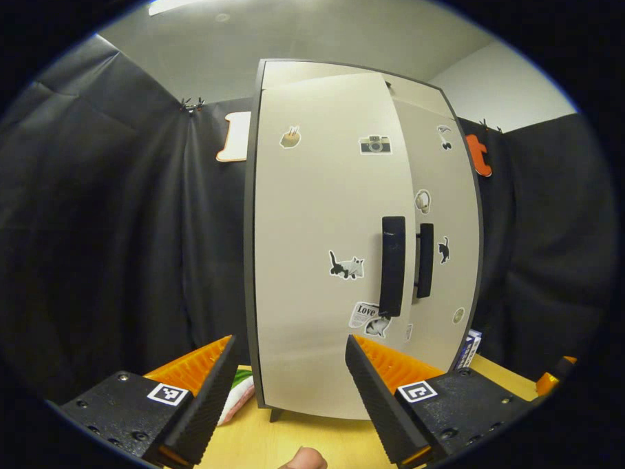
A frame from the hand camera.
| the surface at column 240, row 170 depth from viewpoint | 84.6 centimeters |
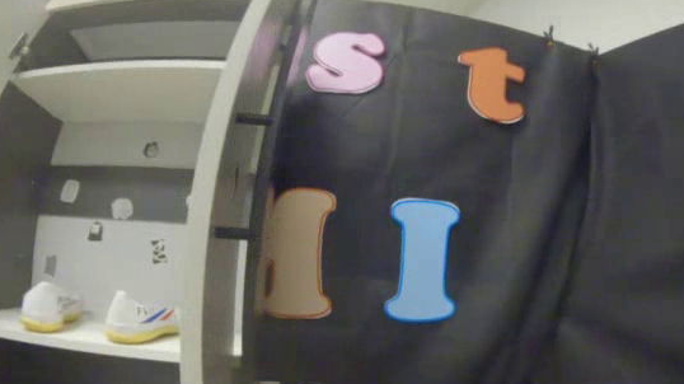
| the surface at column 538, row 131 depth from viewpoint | 100.4 centimeters |
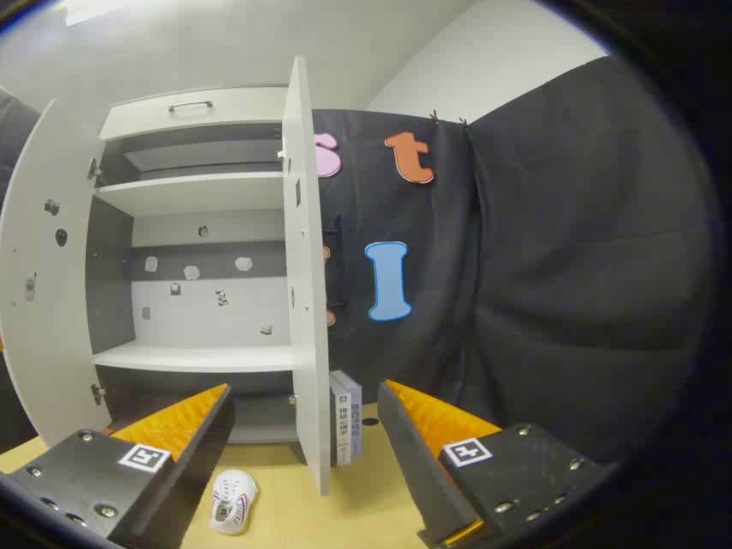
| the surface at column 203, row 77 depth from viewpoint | 127.0 centimeters |
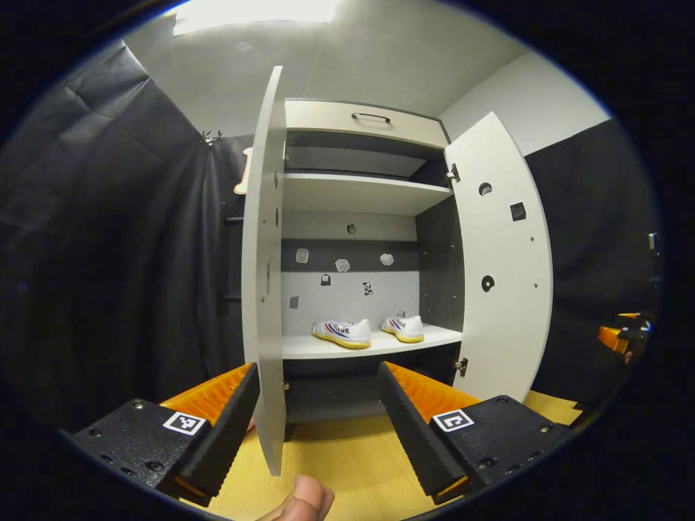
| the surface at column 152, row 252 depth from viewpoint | 55.7 centimeters |
